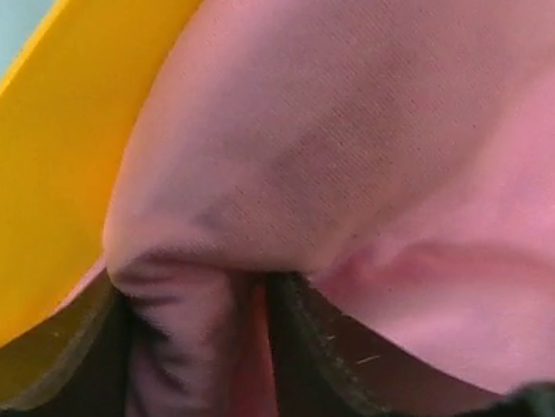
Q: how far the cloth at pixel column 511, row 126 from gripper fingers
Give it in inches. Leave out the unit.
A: 3.3
